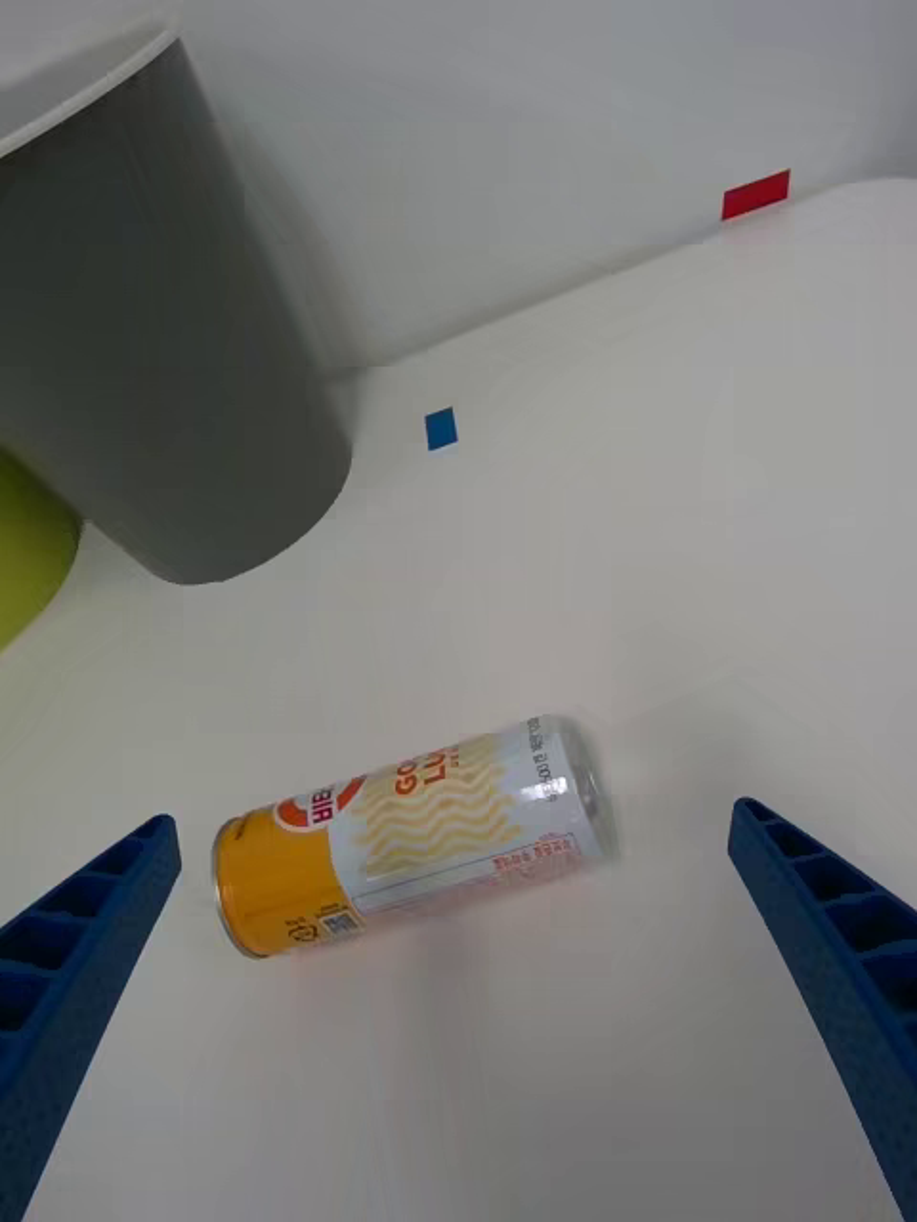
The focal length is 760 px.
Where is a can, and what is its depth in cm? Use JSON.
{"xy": [417, 831], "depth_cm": 24.6}
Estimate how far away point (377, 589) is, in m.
0.397
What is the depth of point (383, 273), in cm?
50.5
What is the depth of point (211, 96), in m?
0.419
